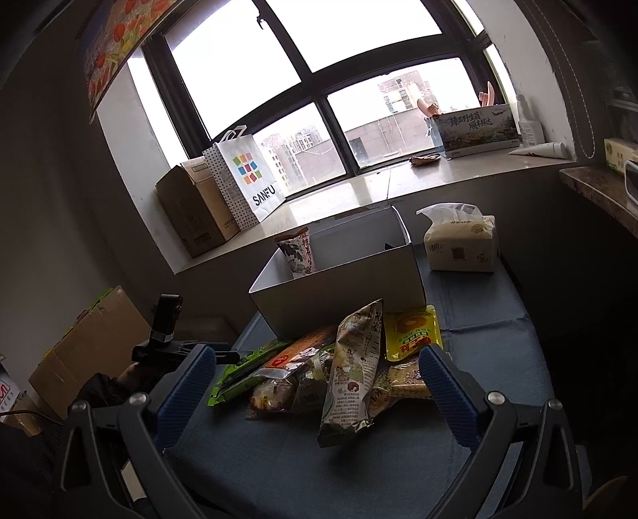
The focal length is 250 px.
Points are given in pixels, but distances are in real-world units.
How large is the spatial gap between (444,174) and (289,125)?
813 millimetres

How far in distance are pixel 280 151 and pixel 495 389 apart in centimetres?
124.1

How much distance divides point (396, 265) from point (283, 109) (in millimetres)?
1004

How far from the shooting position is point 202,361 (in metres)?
0.096

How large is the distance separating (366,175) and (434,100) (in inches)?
19.18

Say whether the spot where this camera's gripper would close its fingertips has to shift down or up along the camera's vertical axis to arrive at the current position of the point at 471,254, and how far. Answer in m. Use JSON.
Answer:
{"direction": "up", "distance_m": 0.075}

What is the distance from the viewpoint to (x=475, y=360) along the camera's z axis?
25.1 cm

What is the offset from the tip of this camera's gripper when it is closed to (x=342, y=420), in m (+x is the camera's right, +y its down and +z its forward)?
(0.027, 0.106, 0.082)

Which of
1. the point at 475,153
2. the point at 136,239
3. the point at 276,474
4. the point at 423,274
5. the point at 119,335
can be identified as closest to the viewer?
the point at 276,474

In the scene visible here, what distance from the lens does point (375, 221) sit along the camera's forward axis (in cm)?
52.5

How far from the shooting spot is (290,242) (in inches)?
21.59

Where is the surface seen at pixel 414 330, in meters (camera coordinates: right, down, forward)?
(0.138, 0.076, 0.316)

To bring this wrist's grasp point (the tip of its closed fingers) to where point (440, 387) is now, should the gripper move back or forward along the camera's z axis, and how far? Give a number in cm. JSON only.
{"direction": "back", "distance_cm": 4.6}

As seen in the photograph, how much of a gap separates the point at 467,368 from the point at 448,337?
6.3 centimetres

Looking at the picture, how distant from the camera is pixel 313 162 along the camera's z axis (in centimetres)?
110.4

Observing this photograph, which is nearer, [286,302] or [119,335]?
[286,302]

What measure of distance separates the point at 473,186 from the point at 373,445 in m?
0.534

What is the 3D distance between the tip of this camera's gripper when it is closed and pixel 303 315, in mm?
305

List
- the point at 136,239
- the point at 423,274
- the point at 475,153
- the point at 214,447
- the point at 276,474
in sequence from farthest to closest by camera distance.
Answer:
the point at 136,239, the point at 475,153, the point at 423,274, the point at 214,447, the point at 276,474

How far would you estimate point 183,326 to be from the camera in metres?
1.068

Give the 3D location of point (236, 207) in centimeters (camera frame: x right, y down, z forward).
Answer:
(-33.1, -29.4, 97.9)

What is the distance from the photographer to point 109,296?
0.704m

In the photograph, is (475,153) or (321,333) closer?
(321,333)

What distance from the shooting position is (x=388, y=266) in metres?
0.355

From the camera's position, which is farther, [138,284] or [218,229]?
[138,284]

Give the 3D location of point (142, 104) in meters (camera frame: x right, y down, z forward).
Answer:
(-0.895, -0.889, 0.795)

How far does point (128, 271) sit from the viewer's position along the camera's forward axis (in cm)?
112.4
